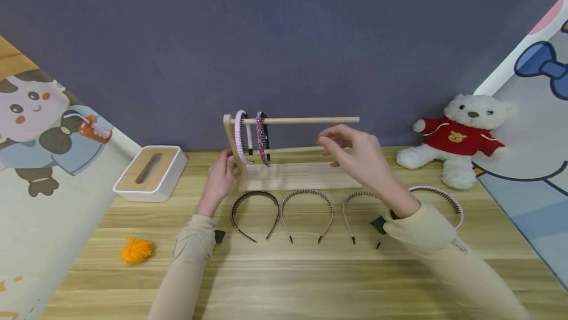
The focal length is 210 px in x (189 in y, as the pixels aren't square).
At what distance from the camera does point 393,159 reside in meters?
0.63

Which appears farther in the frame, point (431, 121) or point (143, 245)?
point (431, 121)

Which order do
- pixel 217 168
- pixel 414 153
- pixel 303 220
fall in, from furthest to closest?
pixel 414 153 → pixel 303 220 → pixel 217 168

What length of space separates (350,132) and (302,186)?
280 mm

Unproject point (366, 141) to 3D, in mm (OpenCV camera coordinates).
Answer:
(125, -30, 307)

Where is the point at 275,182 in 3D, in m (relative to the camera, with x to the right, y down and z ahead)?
(-0.017, 0.069, 0.576)

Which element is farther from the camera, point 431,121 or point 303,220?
point 431,121

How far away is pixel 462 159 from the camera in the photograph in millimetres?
556

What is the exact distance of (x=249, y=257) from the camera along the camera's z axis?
45.4 centimetres

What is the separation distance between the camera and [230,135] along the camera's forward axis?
1.354 feet

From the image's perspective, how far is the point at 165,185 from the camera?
0.55 m

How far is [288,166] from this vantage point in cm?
61.5

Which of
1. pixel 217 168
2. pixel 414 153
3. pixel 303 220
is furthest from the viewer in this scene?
pixel 414 153

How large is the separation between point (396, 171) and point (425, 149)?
0.335ft

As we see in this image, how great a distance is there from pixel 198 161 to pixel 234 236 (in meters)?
0.31

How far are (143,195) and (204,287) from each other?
0.29 m

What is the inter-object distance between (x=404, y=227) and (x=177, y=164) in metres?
0.57

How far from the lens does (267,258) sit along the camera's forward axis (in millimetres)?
449

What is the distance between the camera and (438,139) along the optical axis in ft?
1.92

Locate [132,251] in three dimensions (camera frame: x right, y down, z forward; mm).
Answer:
(-314, 213, 437)

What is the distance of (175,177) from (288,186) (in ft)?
1.06

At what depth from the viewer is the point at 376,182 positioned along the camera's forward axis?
0.30 metres
